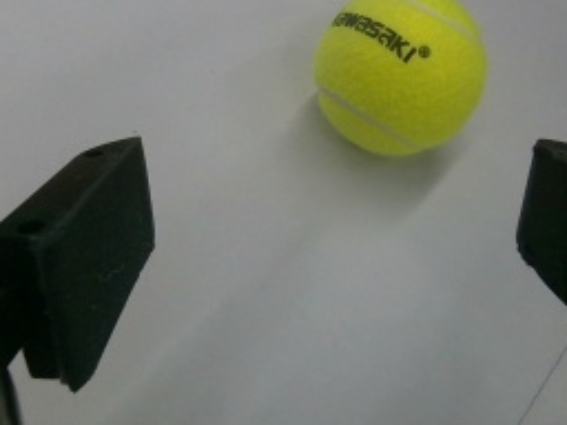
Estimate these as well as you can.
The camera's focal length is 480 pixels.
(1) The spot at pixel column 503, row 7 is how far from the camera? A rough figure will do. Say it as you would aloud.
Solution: Two hundred seventy-one millimetres.
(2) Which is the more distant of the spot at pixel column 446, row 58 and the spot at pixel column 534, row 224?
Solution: The spot at pixel column 446, row 58.
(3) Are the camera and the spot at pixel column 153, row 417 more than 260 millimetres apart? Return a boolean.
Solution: False
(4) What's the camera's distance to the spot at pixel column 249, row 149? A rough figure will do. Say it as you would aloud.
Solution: Two hundred four millimetres.
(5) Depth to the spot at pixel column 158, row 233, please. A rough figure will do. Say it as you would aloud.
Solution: One hundred eighty-three millimetres.
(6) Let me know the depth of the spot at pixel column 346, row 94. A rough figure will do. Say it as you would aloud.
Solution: One hundred seventy-five millimetres.
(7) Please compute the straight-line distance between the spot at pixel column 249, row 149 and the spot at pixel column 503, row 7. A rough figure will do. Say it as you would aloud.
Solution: One hundred eighty-two millimetres.
